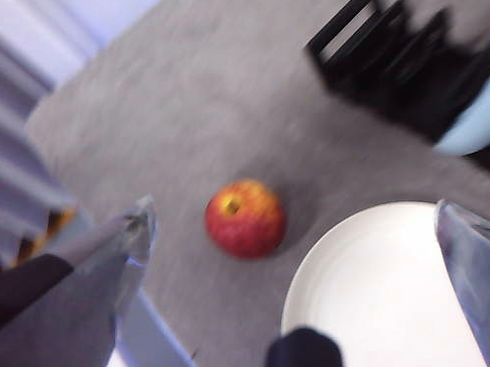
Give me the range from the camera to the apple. 41.3 cm
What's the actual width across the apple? 7.5 cm
